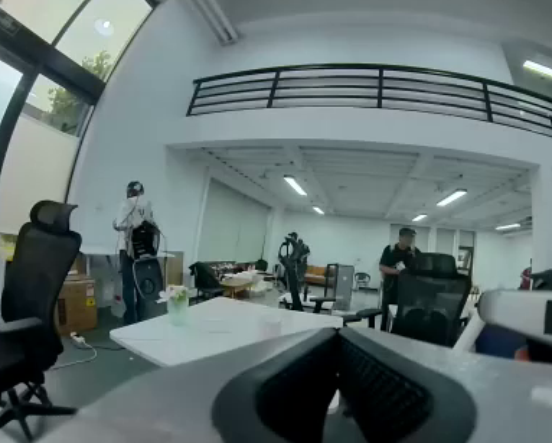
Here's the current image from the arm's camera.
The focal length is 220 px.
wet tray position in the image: No wet tray in view
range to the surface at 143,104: 2.9 meters
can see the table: Yep
